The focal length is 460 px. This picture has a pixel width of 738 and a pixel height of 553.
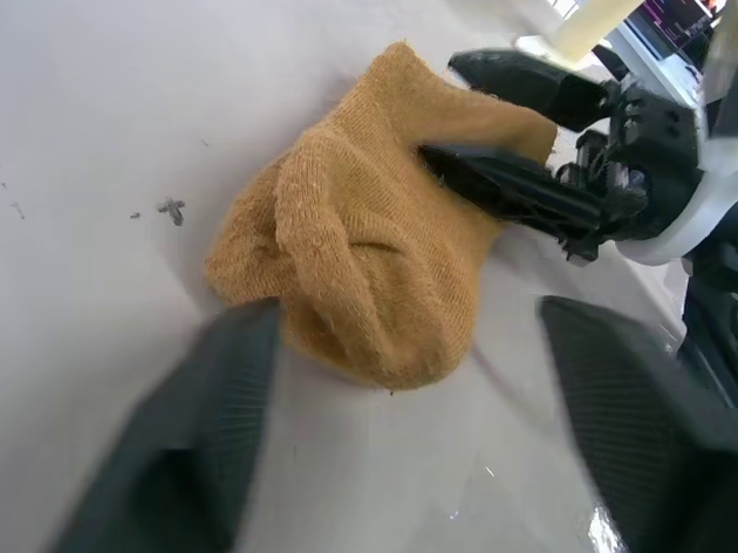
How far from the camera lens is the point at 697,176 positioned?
17.7 cm

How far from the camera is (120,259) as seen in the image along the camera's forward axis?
11.8 centimetres

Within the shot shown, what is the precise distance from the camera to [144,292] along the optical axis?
117mm

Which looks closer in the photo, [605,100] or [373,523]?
[373,523]

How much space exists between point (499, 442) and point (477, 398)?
16mm

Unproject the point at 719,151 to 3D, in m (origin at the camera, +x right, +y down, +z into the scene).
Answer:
(0.128, -0.046, 0.167)

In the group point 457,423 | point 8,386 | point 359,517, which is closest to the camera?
point 8,386

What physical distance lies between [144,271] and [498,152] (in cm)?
13.6

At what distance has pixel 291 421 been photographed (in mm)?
119

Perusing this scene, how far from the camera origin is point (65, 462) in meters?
0.092

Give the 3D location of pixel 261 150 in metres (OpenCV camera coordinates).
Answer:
(-0.038, -0.045, 0.166)

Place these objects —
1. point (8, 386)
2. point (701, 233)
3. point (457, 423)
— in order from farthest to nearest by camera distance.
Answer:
point (701, 233), point (457, 423), point (8, 386)

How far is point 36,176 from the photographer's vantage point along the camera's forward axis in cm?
11.8

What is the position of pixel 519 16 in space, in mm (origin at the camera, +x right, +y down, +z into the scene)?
(148, -255, 450)

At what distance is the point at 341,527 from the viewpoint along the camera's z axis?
11.3cm

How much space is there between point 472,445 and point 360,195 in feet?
0.291

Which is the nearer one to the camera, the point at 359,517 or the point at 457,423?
the point at 359,517

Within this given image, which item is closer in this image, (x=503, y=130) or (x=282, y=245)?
(x=282, y=245)

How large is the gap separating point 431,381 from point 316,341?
3.4 centimetres

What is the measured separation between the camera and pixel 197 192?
0.461 feet

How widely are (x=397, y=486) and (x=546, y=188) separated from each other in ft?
0.398

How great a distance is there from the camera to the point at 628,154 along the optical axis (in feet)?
0.581
